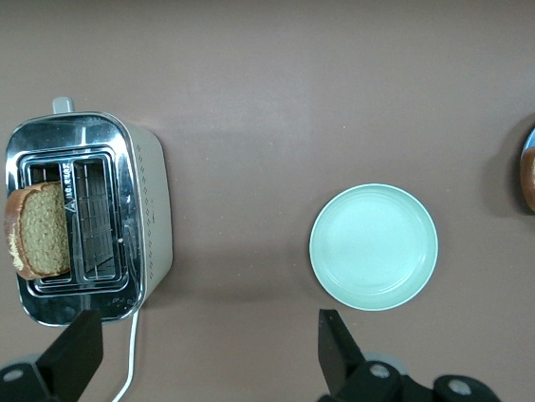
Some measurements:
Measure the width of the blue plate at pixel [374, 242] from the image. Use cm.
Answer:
Around 19.9 cm
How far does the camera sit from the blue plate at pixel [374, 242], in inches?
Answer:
Around 23.0 in
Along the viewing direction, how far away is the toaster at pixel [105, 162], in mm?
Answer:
Around 418 mm
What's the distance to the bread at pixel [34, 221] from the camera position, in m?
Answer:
Around 0.397 m
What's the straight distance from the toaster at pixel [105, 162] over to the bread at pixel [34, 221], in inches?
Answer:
Around 3.9 in
